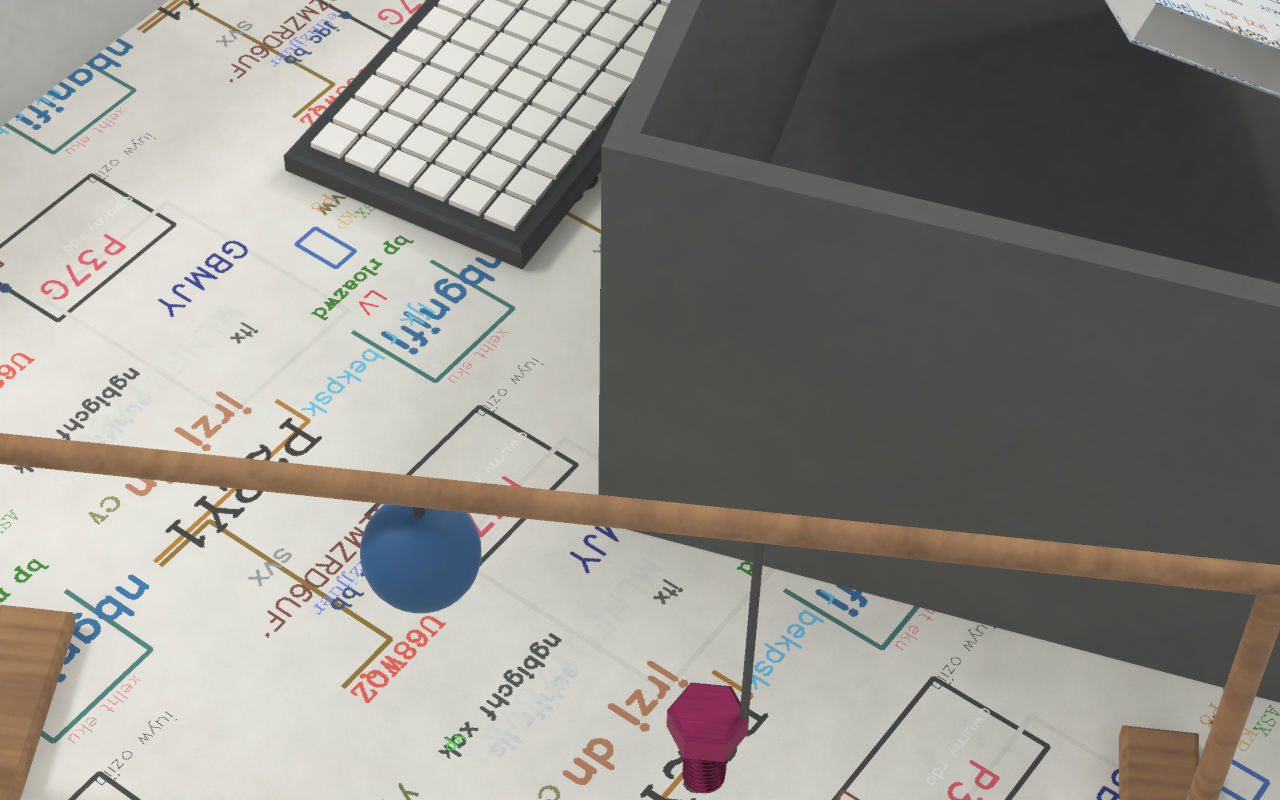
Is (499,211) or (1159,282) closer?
(1159,282)

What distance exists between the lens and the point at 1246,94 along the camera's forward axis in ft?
4.123

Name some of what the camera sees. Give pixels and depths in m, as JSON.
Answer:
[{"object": "ball", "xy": [420, 557], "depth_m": 0.820}]

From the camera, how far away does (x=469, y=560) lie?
82.9cm

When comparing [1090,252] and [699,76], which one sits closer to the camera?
[1090,252]

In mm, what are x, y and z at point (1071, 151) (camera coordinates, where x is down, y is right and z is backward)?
(-119, 207, -1229)

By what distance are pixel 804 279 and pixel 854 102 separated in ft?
1.095

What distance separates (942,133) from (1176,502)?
0.327m

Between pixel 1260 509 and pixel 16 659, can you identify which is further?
pixel 16 659

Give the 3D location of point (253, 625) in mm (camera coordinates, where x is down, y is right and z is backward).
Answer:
(92, -158, -1046)

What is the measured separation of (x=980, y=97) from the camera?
4.107 feet

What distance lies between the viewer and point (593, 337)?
115.1 centimetres

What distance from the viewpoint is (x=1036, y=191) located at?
1.211 m

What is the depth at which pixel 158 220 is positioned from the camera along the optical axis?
3.913 feet

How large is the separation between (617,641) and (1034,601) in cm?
16.9

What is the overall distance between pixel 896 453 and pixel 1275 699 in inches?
7.46

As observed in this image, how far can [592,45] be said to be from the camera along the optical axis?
1251mm

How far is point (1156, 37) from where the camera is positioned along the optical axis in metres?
1.050
